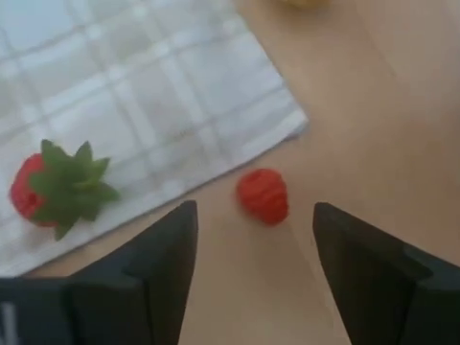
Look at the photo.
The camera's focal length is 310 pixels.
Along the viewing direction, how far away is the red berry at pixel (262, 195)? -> 144 millimetres
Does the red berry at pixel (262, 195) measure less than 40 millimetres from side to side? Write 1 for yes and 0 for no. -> 1
